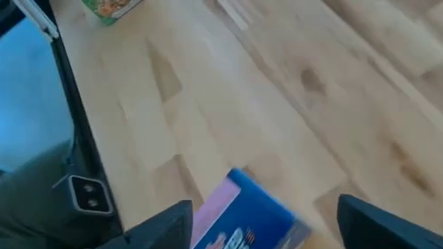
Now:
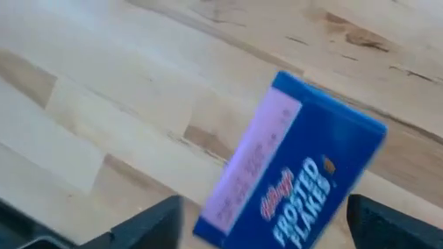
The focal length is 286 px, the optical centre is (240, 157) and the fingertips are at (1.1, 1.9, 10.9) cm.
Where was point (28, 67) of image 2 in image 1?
[171, 74]
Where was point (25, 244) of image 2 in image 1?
[87, 177]
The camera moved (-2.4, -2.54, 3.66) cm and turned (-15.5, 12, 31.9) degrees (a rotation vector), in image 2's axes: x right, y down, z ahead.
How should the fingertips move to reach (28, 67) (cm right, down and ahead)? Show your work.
Match in image 1: (171, 74)
Lens distortion: small
With the camera's turn undone = (171, 74) rotated by (15.5, -12, -31.9) degrees = (28, 53)
Parallax in y = 53 - 67 = -14 px
Pixels from centre = 53 - 157 = -104 px
Depth = (focal length × move down - pixels from centre × move ahead) / parallax = (286 × (-2.54) - (-104) × 3.66) / (-14) = (-726.44 - (-380.64)) / (-14) = -345.8 / (-14) = 24.7 cm
Right of the camera ≈ -18.6 cm
Down from the camera ≈ -7.8 cm
From the fingertips = (right, down, depth) - fingertips = (-18.6, -7.8, 24.7) - (1.1, 1.9, 10.9) = (-19.7, -9.7, 13.8) cm
Would closing now pinch that exact spot? no
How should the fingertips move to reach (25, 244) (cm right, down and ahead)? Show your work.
Match in image 1: (87, 177)
Lens distortion: small
With the camera's turn undone = (87, 177) rotated by (15.5, -12, -31.9) degrees = (25, 206)
Parallax in y = 206 - 244 = -38 px
Pixels from centre = 206 - 157 = 49 px
Depth = (focal length × move down - pixels from centre × move ahead) / parallax = (286 × (-2.54) - 49 × 3.66) / (-38) = (-726.44 - 179.34) / (-38) = -905.78 / (-38) = 23.8 cm
Right of the camera ≈ -18.2 cm
Down from the camera ≈ 7.3 cm
From the fingertips = (right, down, depth) - fingertips = (-18.2, 7.3, 23.8) - (1.1, 1.9, 10.9) = (-19.3, 5.4, 12.9) cm
Would closing now pinch that exact spot? no
